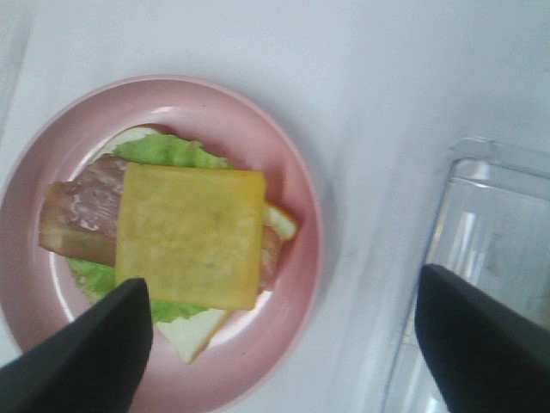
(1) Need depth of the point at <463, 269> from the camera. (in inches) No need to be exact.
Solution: 11 inches
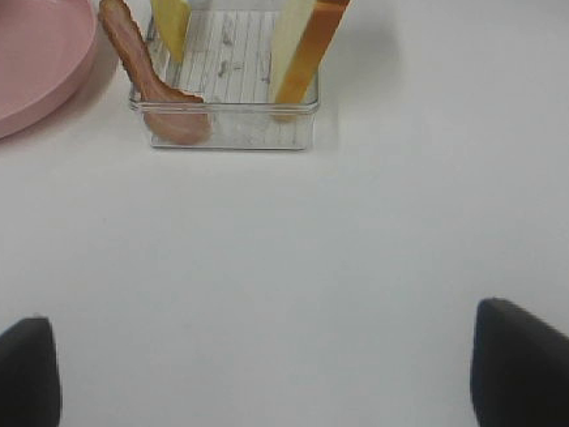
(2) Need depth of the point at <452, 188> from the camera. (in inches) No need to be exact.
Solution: 18 inches
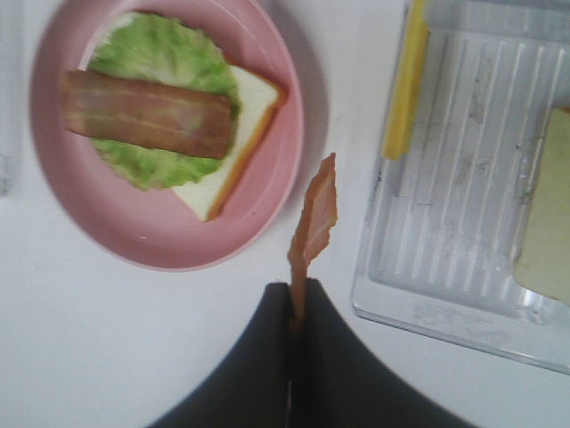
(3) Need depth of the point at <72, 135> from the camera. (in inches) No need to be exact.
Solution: 13 inches
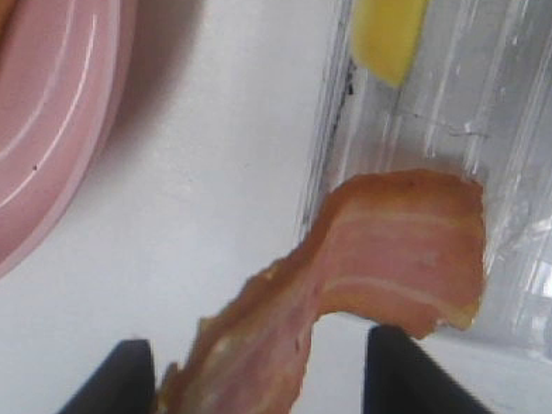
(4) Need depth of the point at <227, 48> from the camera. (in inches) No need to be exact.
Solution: 7 inches
